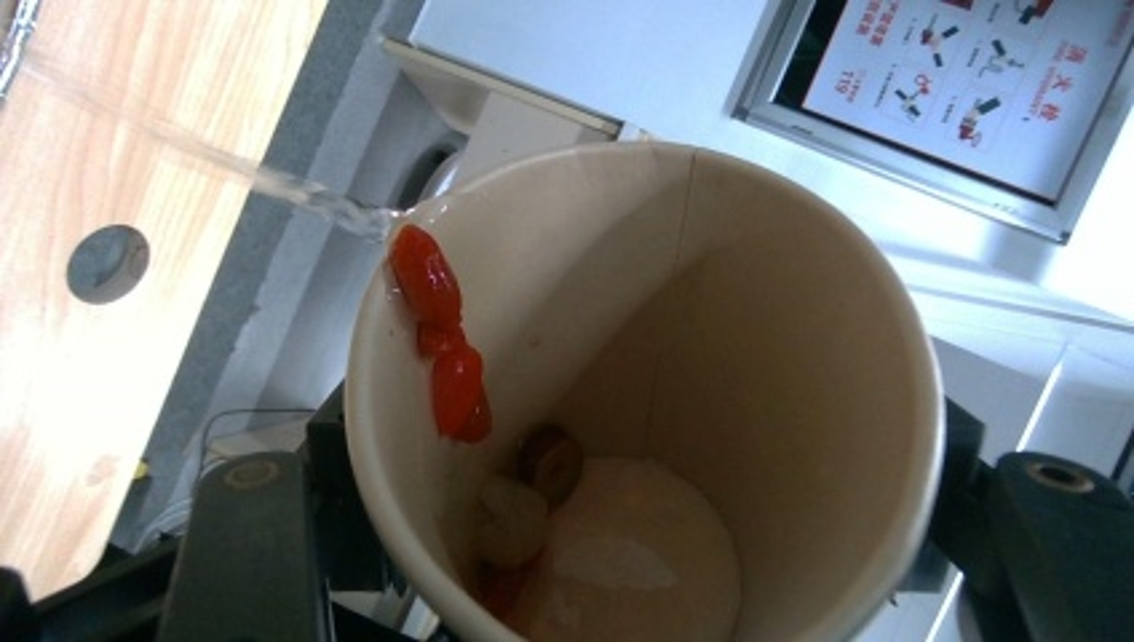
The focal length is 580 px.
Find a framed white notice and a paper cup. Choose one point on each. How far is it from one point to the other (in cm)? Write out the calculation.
Framed white notice: pixel (982, 81), depth ~ 129.7 cm
Paper cup: pixel (643, 402), depth ~ 14.7 cm
Offset across the image ~ 107.7 cm
Depth offset = 129.7 - 14.7 = 115.0 cm
Straight-line distance = sqrt(offset across the image**2 + depth offset**2) = sqrt(107.7**2 + 115.0**2) = 157.6 cm
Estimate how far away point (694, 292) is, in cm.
11.7
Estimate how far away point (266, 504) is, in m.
0.062
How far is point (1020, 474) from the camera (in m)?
0.064
